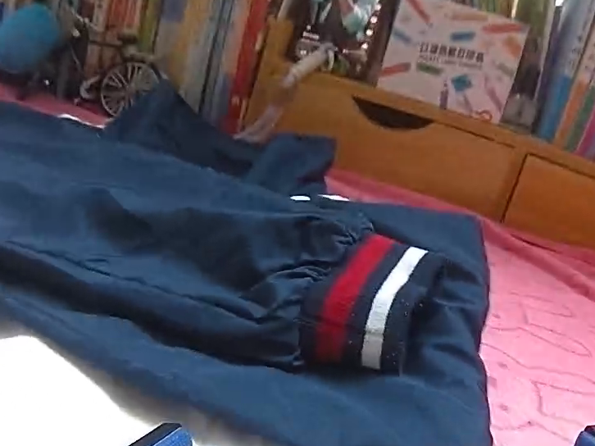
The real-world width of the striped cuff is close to 1.8 inches.
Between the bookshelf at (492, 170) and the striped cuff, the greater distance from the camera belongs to the bookshelf.
